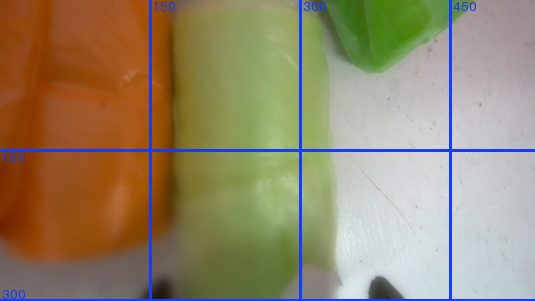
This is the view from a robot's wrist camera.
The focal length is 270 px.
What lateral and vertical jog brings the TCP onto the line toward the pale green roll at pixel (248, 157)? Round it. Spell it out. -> left: zero centimetres; up: five centimetres
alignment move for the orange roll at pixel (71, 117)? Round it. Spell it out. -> left: five centimetres; up: seven centimetres
